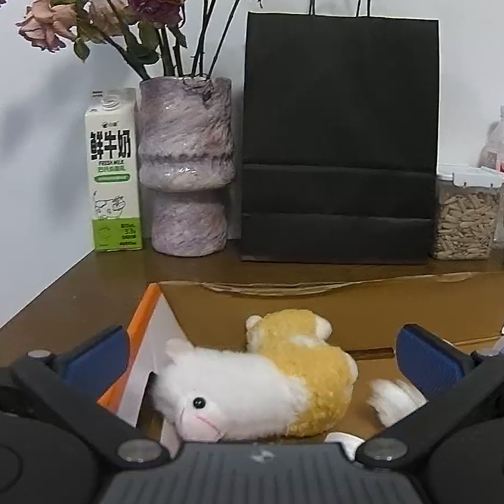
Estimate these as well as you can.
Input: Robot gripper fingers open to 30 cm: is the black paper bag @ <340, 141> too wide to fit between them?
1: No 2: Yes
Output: 1
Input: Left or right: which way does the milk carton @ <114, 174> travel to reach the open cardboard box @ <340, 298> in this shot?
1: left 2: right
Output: 2
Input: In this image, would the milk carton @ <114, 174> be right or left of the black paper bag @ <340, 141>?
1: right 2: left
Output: 2
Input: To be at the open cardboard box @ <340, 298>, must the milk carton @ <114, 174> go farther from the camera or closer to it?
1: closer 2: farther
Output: 1
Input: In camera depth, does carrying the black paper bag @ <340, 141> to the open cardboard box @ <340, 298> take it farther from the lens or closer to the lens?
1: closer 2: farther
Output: 1
